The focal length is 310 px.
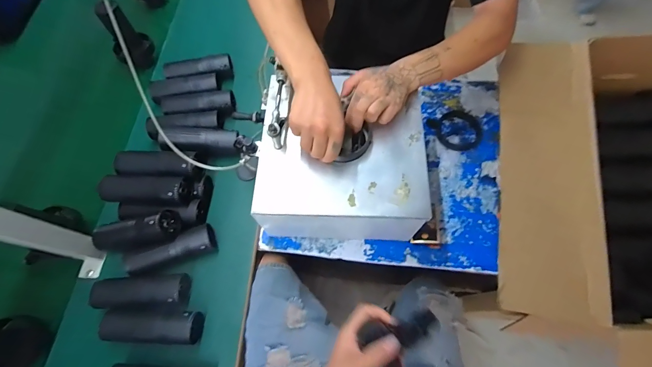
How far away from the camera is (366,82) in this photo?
54.9 cm

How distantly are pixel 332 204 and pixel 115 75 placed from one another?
842 millimetres

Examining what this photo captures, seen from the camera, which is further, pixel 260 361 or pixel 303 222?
pixel 303 222

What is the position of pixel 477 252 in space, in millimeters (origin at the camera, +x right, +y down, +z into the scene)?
(313, 143, 642)

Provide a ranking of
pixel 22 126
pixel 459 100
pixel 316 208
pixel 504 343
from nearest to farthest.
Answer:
pixel 316 208 < pixel 459 100 < pixel 22 126 < pixel 504 343

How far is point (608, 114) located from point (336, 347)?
3.223ft

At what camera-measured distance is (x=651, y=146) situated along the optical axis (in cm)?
83.7

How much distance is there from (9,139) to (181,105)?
0.622m

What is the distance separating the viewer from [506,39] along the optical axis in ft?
2.042

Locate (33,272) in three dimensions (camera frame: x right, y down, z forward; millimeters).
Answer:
(-582, 178, 620)

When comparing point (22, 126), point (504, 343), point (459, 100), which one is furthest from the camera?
point (504, 343)

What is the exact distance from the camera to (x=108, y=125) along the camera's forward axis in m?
0.995

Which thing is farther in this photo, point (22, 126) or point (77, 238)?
point (22, 126)

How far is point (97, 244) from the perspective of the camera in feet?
2.026

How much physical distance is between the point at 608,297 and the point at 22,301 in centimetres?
112.9

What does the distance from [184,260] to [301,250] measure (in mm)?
233

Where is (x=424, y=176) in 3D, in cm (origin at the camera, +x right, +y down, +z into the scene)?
(17.2, -1.3, 54.2)

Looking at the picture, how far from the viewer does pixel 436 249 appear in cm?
64.4

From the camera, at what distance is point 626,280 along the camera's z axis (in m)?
0.693

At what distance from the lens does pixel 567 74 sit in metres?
0.694

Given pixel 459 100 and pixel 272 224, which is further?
pixel 459 100

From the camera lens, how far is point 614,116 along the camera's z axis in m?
0.846

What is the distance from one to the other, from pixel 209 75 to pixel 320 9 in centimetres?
104.9
